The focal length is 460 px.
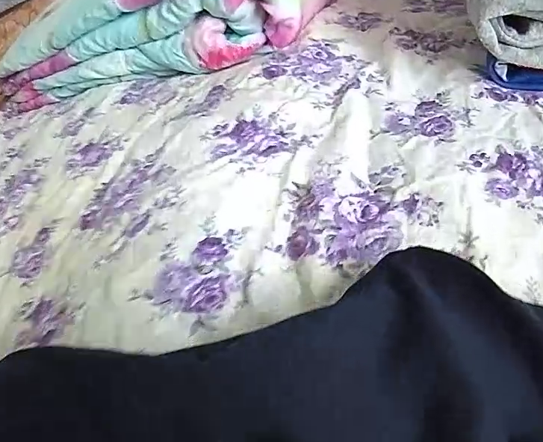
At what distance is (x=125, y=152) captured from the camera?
337mm

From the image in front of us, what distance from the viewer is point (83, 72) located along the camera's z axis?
463 millimetres

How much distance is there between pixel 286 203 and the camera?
24.1cm

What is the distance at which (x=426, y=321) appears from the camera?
0.154m

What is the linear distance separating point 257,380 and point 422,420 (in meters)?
0.058

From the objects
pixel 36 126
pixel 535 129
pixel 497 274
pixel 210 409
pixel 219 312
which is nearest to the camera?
pixel 210 409

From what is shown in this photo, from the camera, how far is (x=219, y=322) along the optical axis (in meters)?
0.199

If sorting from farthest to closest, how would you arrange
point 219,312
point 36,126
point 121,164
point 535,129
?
point 36,126
point 121,164
point 535,129
point 219,312

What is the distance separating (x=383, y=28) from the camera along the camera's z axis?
1.167 feet

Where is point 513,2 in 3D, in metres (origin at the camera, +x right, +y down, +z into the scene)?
(0.134, -0.136, 0.220)

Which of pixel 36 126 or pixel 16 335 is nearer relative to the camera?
pixel 16 335

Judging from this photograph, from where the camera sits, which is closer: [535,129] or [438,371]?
[438,371]

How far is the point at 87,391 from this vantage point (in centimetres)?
14.1

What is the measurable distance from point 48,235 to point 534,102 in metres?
0.334

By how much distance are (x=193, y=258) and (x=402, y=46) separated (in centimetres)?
22.4

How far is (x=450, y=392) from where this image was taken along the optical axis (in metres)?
0.141

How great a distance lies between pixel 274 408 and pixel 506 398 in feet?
0.264

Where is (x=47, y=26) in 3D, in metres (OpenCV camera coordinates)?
(-0.258, -0.249, 0.472)

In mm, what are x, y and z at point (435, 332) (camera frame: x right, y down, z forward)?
(58, 37, 151)

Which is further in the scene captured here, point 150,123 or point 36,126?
point 36,126

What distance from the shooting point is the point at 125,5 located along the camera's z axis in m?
0.389

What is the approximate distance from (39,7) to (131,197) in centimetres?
65.9

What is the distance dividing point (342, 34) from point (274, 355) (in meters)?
0.295
